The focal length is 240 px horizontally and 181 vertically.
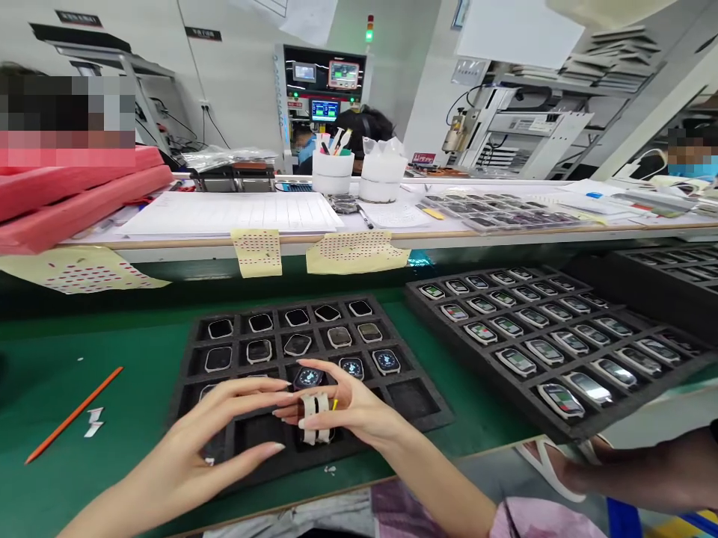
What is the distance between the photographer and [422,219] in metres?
0.453

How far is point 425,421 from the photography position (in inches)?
12.61

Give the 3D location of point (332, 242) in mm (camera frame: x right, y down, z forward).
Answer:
(-44, -57, 379)

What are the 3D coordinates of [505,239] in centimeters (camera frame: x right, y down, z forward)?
(27.9, -7.5, 48.2)

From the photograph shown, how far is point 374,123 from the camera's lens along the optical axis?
33.17 inches

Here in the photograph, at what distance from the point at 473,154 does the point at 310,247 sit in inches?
55.62

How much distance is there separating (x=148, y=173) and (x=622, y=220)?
3.326 feet

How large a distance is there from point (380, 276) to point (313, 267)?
1.003 meters

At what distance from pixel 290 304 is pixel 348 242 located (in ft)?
0.735

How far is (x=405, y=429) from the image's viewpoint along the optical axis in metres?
0.250

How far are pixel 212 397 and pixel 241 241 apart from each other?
24.9 centimetres

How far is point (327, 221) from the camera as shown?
39.4cm

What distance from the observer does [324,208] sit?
0.442 meters

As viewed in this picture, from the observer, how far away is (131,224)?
12.30 inches

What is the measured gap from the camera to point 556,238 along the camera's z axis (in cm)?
52.5

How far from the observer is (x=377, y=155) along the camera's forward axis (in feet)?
1.534

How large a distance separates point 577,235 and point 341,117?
2.845ft

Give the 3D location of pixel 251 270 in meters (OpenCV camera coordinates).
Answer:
(-0.179, 0.004, 0.381)
